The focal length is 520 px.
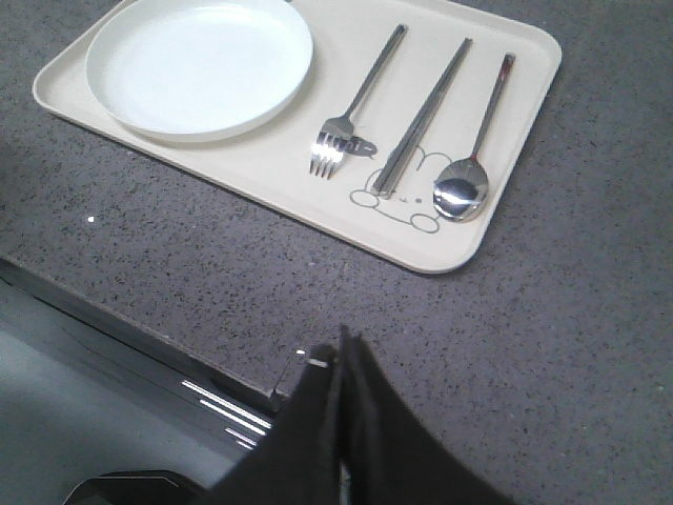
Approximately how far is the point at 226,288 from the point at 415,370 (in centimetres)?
13.0

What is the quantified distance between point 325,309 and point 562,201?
186 millimetres

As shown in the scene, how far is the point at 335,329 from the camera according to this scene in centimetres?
32.2

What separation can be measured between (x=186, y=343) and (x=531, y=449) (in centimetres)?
20.7

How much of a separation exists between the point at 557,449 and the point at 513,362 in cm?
5.1

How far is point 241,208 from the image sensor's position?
36.9cm

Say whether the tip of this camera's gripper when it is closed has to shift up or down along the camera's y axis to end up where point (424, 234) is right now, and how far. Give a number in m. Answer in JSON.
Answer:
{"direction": "up", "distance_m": 0.036}

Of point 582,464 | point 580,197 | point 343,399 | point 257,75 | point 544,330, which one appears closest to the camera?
point 343,399

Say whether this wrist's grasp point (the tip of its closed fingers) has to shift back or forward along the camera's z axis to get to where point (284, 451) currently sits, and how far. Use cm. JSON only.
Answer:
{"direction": "back", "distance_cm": 4.4}

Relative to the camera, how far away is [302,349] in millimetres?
315

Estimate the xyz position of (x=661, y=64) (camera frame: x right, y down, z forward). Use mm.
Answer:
(279, -149, 443)

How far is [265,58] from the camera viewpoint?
0.441 meters

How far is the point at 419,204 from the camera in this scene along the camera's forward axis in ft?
1.207

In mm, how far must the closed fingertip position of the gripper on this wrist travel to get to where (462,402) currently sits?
204

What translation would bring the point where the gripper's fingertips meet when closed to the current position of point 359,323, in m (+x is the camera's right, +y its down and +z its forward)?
(0.013, 0.020, 0.207)

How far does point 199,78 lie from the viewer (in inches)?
16.98

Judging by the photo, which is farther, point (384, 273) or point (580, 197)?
point (580, 197)

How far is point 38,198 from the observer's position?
1.233 ft

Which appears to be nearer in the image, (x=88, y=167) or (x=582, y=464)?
(x=582, y=464)

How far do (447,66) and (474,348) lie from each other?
245 millimetres

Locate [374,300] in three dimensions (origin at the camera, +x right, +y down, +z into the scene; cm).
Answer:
(2.7, 3.8, 33.2)

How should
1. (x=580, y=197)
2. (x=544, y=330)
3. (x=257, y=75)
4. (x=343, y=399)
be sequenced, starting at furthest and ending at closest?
(x=257, y=75) > (x=580, y=197) > (x=544, y=330) > (x=343, y=399)

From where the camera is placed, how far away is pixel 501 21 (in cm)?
45.6

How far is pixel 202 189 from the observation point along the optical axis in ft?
1.238

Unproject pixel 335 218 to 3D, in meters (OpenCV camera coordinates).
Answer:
(0.002, -0.015, 0.362)

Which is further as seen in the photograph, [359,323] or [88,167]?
[88,167]

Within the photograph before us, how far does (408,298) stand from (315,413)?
0.835 feet
